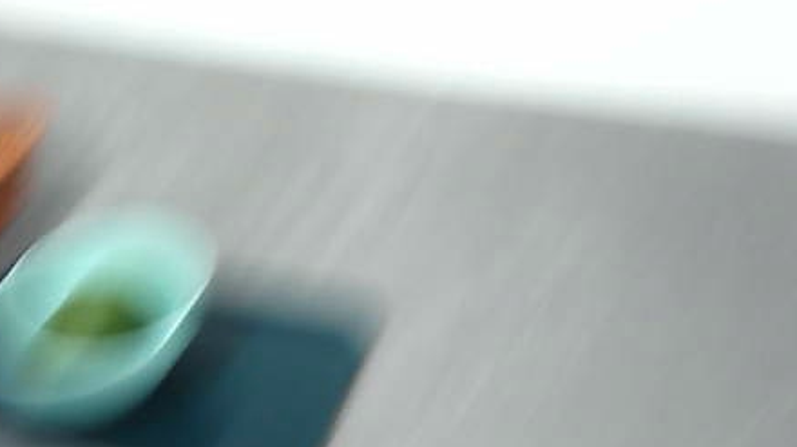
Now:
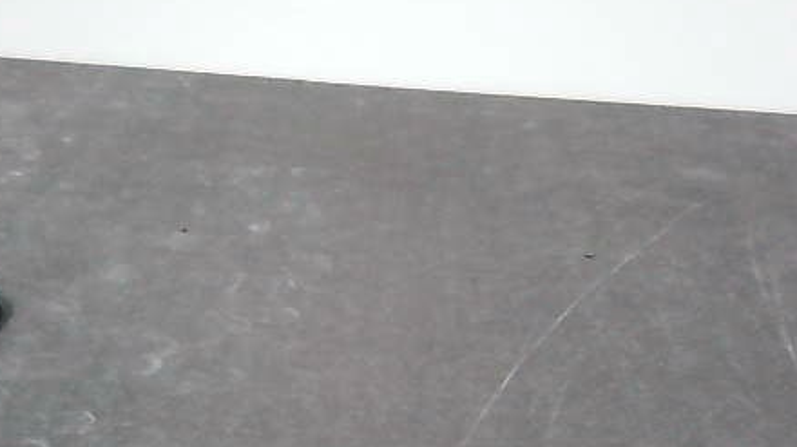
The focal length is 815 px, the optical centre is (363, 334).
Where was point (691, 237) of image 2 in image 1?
out of view
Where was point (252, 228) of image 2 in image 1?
[562, 261]
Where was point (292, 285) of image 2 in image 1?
[587, 322]
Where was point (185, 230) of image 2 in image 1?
[510, 256]
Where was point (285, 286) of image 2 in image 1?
[582, 323]
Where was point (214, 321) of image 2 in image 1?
[526, 348]
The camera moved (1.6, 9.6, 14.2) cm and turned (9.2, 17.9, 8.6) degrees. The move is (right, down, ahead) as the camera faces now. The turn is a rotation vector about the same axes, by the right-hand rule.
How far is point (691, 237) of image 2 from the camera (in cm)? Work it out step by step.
Match in image 1: out of view, so can't triangulate
Estimated depth ≈ 49.1 cm
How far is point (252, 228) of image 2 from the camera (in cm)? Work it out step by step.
Match in image 1: (562, 261)
Lens distortion: small
Without the rotation = (562, 261) rotated by (-9.2, -17.9, -8.6) degrees = (301, 384)
Shift in y = 384 - 228 = 156 px
Pixels from centre = 384 - 334 = 50 px
Depth = (focal length · move down - pixels from centre · move ahead) / shift = (815 · 9.6 - 50 · 14.2) / 156 = (7824 - 710) / 156 = 7114 / 156 = 45.6 cm
